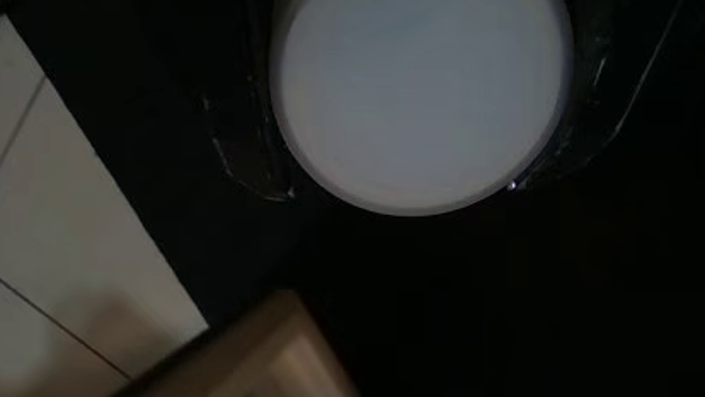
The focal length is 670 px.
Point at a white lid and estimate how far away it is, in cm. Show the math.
Pixel: (423, 50)
Edge pixels: (275, 72), (567, 72)
Size in pixels = 567 - 275 = 292 px
Physical size ≈ 3.2 cm
Depth = focal length * physical size / size in pixels = 670 * 3.2 / 292 = 7.3 cm
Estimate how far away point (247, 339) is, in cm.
51.5
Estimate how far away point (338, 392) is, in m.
0.62
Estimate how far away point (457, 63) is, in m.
0.07
